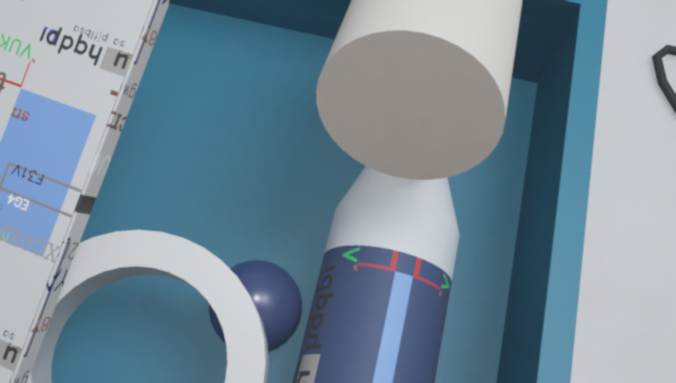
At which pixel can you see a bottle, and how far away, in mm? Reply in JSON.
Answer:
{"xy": [383, 284], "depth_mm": 313}

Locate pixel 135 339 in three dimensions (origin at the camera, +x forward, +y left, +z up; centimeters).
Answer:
(35.9, 9.7, -7.1)

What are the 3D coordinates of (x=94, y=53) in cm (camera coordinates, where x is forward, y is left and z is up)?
(28.5, 9.2, 5.2)

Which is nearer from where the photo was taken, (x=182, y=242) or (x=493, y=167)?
(x=182, y=242)

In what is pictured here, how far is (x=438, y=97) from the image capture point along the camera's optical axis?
0.26 meters

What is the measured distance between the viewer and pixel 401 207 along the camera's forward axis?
327mm

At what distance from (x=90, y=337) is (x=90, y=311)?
13mm

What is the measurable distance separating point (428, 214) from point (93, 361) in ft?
0.56

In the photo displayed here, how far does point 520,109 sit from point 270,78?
0.14 meters

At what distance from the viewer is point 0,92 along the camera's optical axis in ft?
0.95

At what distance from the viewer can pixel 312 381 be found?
304 mm

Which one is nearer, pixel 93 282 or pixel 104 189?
pixel 93 282

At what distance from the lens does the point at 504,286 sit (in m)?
0.38

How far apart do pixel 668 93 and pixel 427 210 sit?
18.8 cm

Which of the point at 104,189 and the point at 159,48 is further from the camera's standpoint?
the point at 159,48

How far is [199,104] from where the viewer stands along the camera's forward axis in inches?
16.19

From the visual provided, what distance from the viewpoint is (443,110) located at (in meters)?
0.26

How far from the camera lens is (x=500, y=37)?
0.26 m
